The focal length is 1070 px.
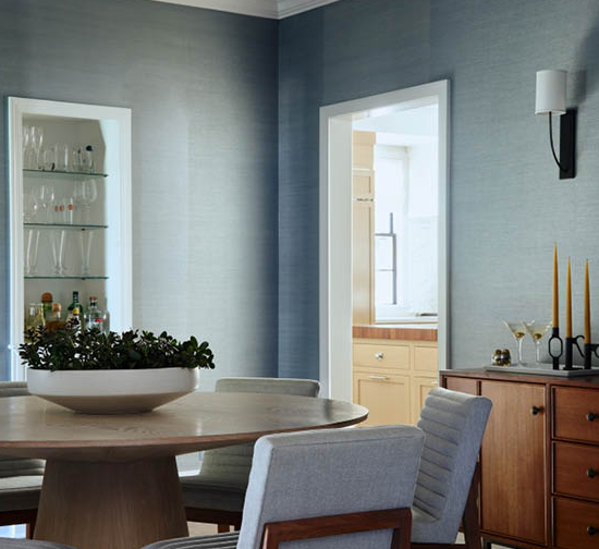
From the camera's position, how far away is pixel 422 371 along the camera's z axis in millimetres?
5848

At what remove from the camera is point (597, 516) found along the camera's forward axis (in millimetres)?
3525

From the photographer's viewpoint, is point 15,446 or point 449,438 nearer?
point 15,446

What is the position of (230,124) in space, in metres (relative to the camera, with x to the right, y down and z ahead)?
(-0.36, -0.79, 5.65)

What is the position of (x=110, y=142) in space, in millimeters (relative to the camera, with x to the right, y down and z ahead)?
(-923, -646, 5263)

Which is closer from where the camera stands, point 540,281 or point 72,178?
point 540,281

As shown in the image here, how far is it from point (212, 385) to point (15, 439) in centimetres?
326

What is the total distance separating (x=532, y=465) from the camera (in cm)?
377

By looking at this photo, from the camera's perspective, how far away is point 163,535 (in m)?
2.80

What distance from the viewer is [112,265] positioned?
5247 millimetres

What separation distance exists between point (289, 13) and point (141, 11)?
0.82 meters

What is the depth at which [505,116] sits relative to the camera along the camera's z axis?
176 inches

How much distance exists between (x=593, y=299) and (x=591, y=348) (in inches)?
9.4

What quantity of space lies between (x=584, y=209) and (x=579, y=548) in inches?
51.6

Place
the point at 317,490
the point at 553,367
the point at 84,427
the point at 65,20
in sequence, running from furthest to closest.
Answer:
the point at 65,20 > the point at 553,367 > the point at 84,427 > the point at 317,490

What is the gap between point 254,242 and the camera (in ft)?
18.8

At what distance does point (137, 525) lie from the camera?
2749 millimetres

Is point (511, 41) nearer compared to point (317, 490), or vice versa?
point (317, 490)

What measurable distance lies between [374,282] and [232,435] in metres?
4.89

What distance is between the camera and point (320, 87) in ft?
18.1

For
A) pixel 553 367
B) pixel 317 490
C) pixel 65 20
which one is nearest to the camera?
pixel 317 490

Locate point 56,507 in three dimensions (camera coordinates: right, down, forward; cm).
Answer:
(-63, 60, 275)

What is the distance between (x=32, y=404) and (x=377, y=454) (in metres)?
1.35
